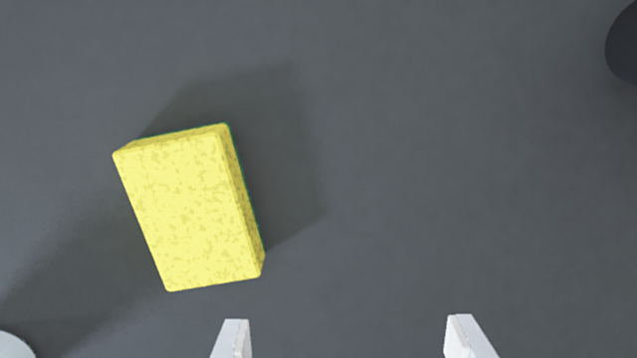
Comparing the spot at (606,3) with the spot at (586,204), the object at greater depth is the spot at (586,204).
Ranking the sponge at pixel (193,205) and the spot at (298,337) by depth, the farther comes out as the spot at (298,337).
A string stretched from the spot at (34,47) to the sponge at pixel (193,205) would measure fifteen centimetres.
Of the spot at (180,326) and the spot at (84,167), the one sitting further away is the spot at (180,326).
